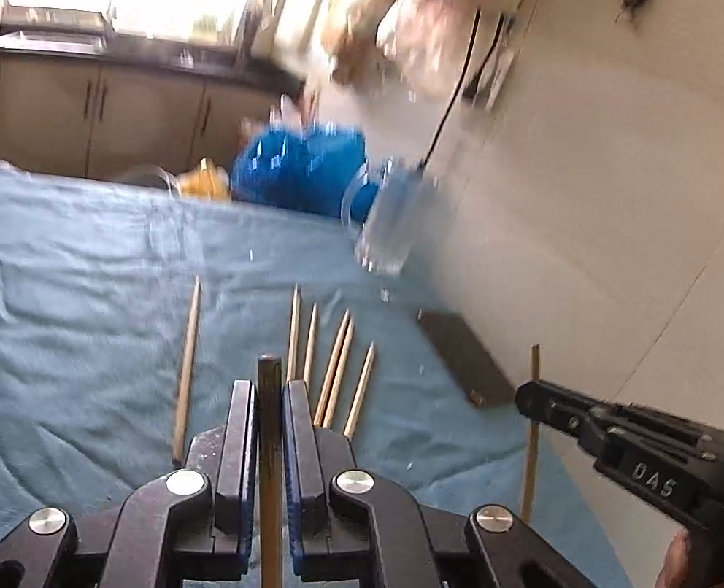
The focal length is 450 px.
### How far is the blue cloth at (56, 301) from where the picture was taken?
[A] 32 inches
[B] 49 inches
[C] 14 inches
[D] 21 inches
[C] 14 inches

### What's the as-the-crow-flies distance from the point at (356, 352) to the blue cloth at (56, 301)?
[A] 24 inches
[B] 12 inches
[C] 17 inches
[D] 9 inches
[B] 12 inches

### Depth reading at the point at (62, 28)?
[A] 52 inches
[B] 107 inches
[A] 52 inches

### What's the z-distance of the point at (37, 114) from the camera?
[A] 44 inches
[B] 85 inches
[A] 44 inches

### How far is the point at (339, 415) from me, looking through this camera?
[A] 15 inches
[B] 8 inches
[A] 15 inches

### The point at (139, 537) — depth?
[A] 4 inches
[B] 8 inches
[C] 1 inch
[D] 2 inches
[D] 2 inches

